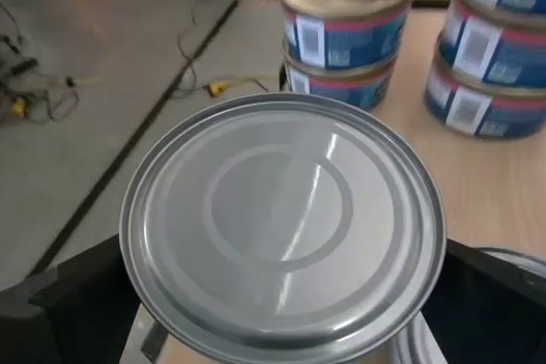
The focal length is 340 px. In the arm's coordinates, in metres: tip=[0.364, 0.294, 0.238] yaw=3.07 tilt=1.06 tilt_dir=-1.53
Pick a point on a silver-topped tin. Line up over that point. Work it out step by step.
Silver-topped tin: at (282, 211)
Going straight down, the gripper lands at: (277, 240)
Gap right in the image ≈ 0.004 m
Gap up in the image ≈ -0.003 m
Image right, in the arm's axes = (cos(yaw), sin(yaw)) = (cos(3.07), sin(3.07)) = (-0.997, 0.072)
Image up, in the arm's axes = (-sin(yaw), cos(yaw)) = (-0.072, -0.997)
Move = gap right × image right + gap up × image up = 0.004 × (-0.997, 0.072) + (-0.003) × (-0.072, -0.997) = (-0.004, 0.003) m
New position = tip + move = (0.364, 0.294) + (-0.004, 0.003) = (0.360, 0.297) m
Length of the move = √((-0.004)² + 0.003²) = 0.005 m
Lined up before moving (within 0.02 m)? 0.005 < 0.02, so yes
